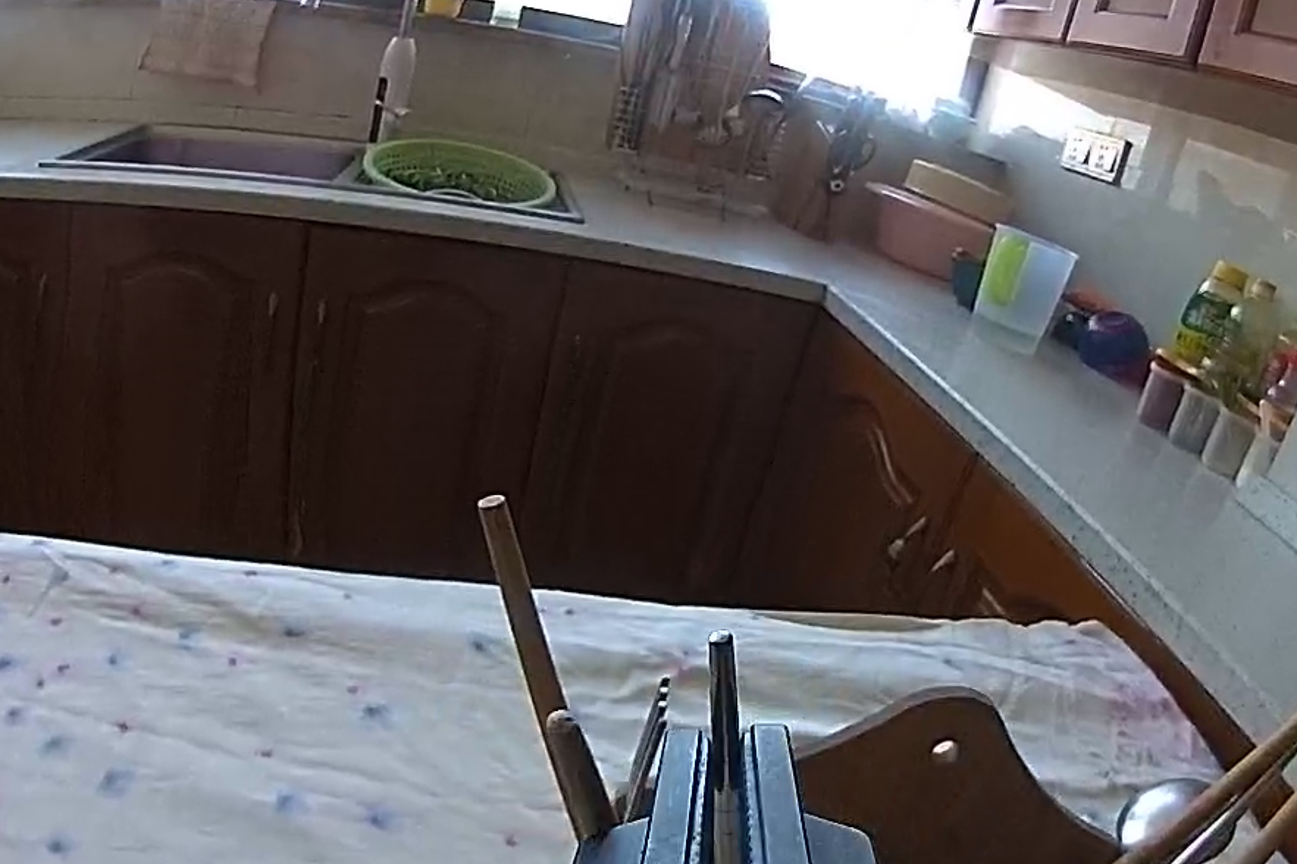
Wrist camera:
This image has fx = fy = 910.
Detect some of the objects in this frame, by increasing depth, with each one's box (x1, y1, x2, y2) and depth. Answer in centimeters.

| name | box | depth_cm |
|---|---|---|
| clear plastic container | [1200, 407, 1259, 479] | 95.1 |
| clear plastic container | [1168, 384, 1222, 456] | 98.9 |
| clear plastic container | [1137, 351, 1188, 433] | 103.3 |
| clear plastic container | [972, 225, 1078, 348] | 115.5 |
| green plastic basket | [360, 138, 558, 207] | 128.2 |
| pink plastic container | [871, 184, 994, 282] | 153.2 |

